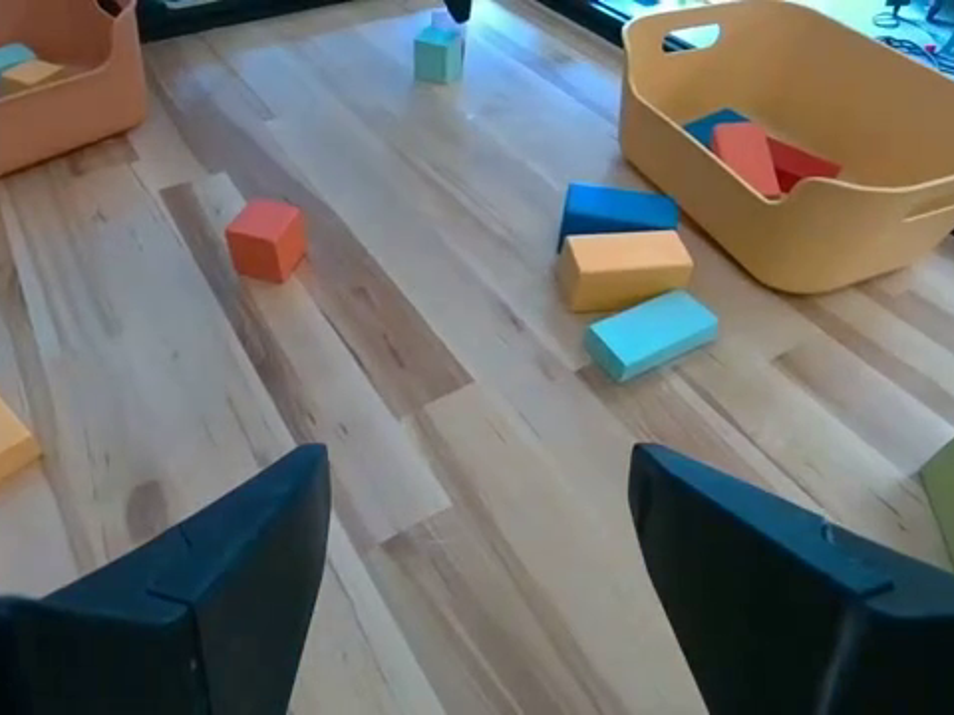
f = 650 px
> If you kept only the pixel columns with index above width / 2, would the orange-red cube located at column 267, row 227 still be visible?
No
> Relative to the red block located at column 740, row 140, is steering to the left a move toward or away from it?
Away from
> Of the orange-red cube located at column 267, row 227 and the red block located at column 740, row 140, how many sit further right in the photo than the red block located at column 740, row 140: none or one?
None
